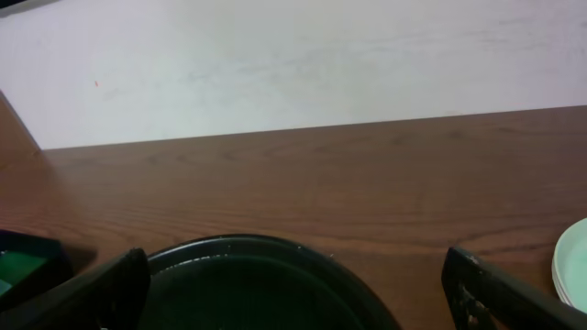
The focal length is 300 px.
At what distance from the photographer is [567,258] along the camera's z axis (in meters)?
0.241

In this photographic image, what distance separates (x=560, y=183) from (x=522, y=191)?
0.138ft

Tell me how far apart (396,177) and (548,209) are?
16.7cm

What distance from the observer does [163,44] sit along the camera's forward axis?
2.049ft

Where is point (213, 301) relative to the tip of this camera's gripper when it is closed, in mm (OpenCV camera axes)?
(-78, 103, 202)

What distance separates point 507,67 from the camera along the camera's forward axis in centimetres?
48.8

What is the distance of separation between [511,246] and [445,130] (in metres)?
0.263

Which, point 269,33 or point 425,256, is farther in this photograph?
point 269,33

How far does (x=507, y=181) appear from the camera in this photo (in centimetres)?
36.2

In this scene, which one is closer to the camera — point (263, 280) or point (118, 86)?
point (263, 280)

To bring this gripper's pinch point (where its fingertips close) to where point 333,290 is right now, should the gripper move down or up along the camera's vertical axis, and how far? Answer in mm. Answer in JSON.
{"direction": "down", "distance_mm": 83}

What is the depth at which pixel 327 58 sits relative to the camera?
0.554 metres

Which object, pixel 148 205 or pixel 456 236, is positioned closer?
pixel 456 236

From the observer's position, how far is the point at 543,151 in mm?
398

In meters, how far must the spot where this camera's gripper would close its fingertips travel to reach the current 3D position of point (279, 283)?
0.221

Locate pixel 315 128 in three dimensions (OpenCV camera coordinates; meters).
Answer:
(0.050, -0.073, 0.619)

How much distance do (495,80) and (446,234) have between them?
339mm

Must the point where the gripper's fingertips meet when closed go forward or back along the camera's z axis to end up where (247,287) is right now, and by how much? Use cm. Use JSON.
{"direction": "forward", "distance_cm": 20.8}

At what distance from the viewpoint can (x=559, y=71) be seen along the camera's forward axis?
47.3 cm

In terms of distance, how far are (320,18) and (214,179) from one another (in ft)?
1.114

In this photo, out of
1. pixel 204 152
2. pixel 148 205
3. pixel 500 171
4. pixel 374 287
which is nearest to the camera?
pixel 374 287

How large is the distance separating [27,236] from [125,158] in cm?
31.7

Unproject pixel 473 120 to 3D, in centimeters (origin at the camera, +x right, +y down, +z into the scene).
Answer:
(31.6, -7.5, 51.1)

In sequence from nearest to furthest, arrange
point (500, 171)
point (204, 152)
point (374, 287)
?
point (374, 287) < point (500, 171) < point (204, 152)

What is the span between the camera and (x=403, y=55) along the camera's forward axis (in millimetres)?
519

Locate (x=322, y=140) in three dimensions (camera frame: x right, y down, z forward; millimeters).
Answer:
(60, -44, 565)

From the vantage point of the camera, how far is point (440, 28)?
48.6 centimetres
